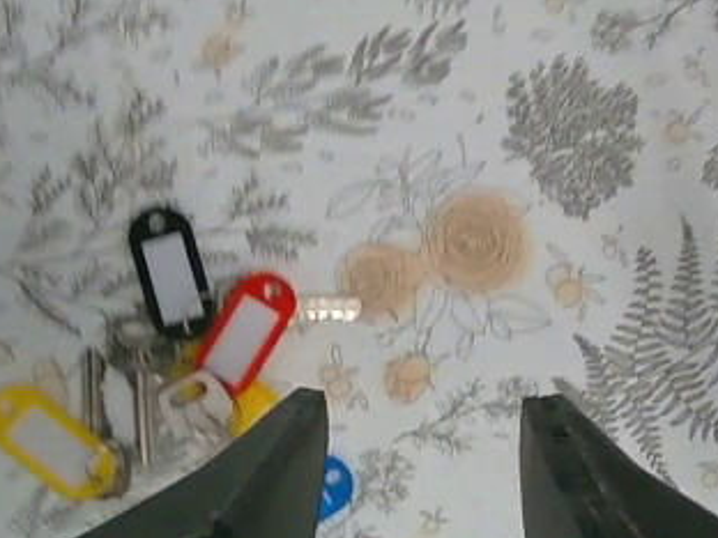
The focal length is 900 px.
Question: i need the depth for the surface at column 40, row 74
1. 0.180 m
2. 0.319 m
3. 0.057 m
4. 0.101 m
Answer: 2

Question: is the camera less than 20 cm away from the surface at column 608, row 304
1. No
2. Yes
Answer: 1

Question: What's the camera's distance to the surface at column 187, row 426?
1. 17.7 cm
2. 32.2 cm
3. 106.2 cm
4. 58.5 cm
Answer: 2

